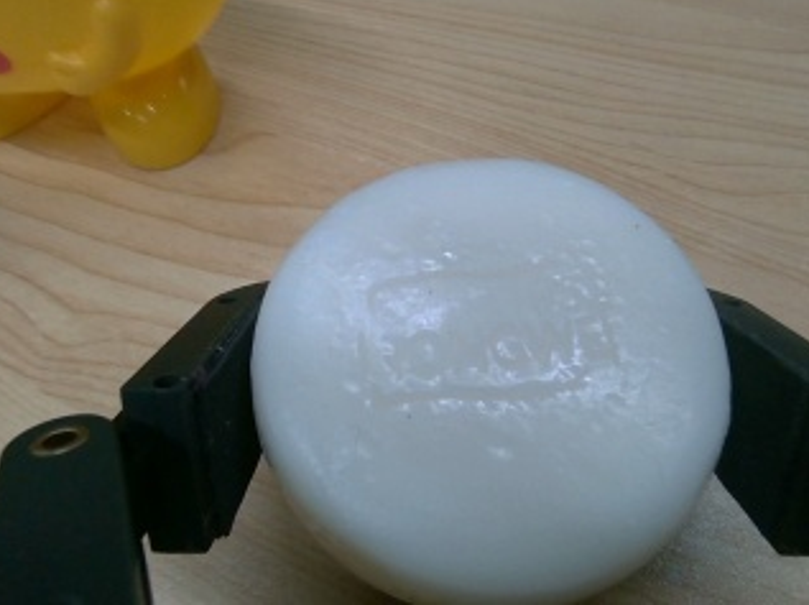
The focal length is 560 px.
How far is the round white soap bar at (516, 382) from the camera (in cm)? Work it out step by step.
Real size: about 6.2 cm
Endpoints: (253, 382), (728, 382)
Size in the image = 728 - 253 = 475 px
Depth = focal length * real size / size in the image = 560 * 6.2 / 475 = 7.3 cm
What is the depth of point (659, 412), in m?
0.067
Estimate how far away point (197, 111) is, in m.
0.148
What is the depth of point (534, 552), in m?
0.062
